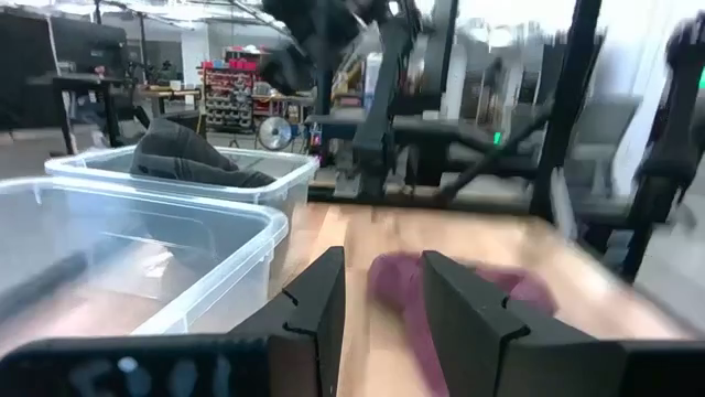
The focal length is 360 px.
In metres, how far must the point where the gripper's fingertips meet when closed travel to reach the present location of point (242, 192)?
0.277

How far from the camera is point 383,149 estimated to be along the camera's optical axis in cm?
72.9

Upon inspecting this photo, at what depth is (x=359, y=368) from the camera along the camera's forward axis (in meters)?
0.329

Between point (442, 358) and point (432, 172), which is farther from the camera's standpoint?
point (432, 172)

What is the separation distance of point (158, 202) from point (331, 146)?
0.600 meters

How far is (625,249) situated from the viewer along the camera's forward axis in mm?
795

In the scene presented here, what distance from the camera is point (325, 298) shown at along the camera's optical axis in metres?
0.073

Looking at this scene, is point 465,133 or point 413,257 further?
point 465,133

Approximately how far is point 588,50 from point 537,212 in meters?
0.340

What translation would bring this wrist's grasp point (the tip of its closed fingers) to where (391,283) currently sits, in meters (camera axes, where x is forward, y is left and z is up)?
(0.307, -0.032, -0.078)

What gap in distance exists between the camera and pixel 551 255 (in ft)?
1.989

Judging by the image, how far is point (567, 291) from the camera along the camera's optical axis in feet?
1.609

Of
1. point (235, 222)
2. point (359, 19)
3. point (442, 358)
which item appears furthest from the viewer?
point (359, 19)

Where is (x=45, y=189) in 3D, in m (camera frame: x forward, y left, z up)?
(0.350, 0.308, 0.012)

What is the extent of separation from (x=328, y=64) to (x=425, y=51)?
73.8 cm

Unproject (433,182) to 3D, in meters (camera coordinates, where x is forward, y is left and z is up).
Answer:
(1.175, -0.256, 0.060)

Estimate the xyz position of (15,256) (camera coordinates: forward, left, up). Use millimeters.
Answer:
(344, 331, -54)

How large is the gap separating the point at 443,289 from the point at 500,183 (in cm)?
83.9

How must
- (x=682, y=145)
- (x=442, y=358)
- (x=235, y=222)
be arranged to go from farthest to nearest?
(x=682, y=145)
(x=235, y=222)
(x=442, y=358)

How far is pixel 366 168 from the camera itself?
759 millimetres

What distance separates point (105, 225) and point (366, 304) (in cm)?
29.3

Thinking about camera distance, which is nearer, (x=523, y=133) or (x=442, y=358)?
(x=442, y=358)

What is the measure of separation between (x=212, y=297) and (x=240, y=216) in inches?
5.72

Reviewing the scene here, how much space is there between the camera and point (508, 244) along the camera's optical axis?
0.642 m

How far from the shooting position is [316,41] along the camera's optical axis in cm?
42.6

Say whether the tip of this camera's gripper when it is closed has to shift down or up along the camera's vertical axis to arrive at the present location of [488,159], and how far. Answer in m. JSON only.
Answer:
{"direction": "up", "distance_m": 0.112}

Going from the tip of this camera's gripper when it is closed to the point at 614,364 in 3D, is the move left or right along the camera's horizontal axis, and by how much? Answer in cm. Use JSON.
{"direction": "right", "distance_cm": 1.8}
